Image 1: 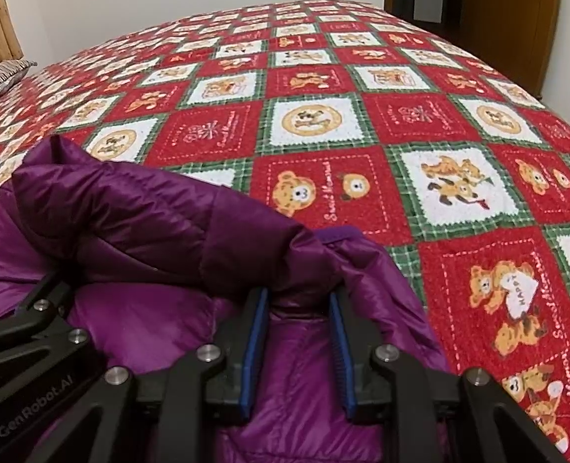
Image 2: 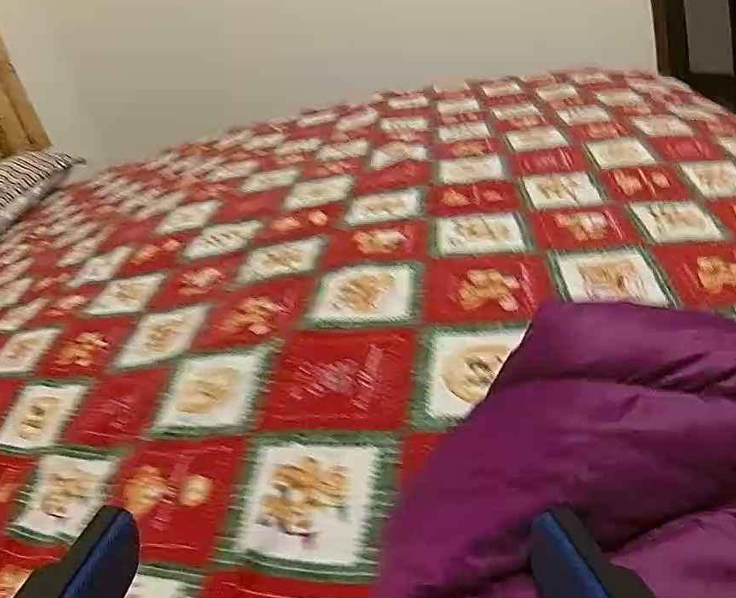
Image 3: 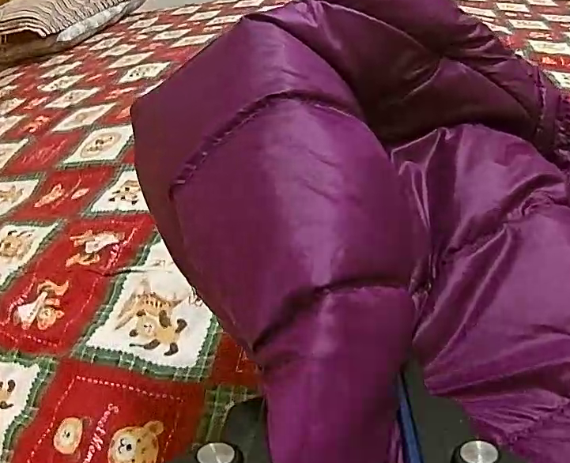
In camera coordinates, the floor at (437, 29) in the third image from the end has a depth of 113.4 inches.
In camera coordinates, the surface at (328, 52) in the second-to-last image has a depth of 75.5 inches.
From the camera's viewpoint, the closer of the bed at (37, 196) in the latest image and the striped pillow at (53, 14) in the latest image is the bed.
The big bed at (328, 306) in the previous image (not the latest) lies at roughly 16.6 inches from the camera.
